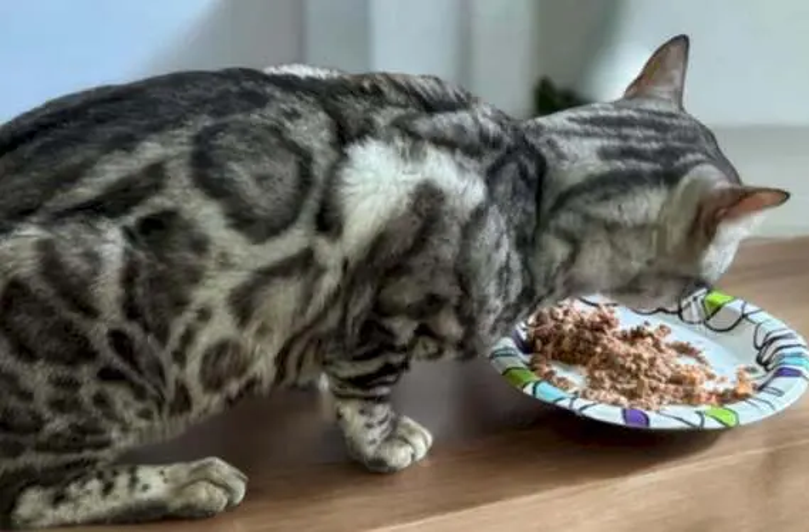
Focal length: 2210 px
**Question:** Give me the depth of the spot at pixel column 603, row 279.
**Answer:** 1.17m

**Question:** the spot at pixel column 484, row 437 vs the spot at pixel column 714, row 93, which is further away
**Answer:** the spot at pixel column 714, row 93

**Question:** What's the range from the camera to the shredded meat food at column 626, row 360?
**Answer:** 1.24m

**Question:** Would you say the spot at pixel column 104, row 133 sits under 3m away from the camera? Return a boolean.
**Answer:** true

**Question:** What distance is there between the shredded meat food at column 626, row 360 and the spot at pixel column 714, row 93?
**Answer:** 0.31m

